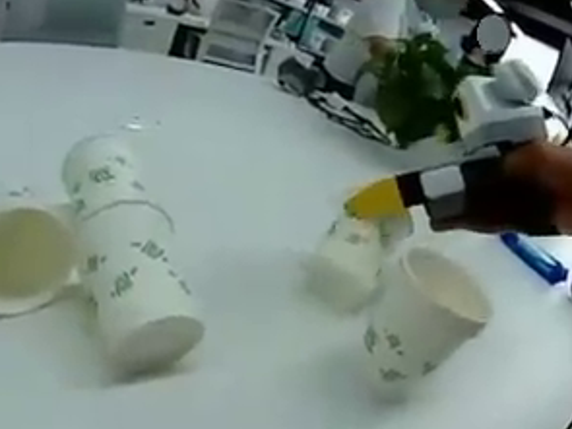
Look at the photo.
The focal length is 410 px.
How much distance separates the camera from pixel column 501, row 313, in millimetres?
484 mm.
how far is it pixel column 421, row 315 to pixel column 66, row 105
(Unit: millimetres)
556 mm.
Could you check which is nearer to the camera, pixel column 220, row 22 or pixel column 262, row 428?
Pixel column 262, row 428.
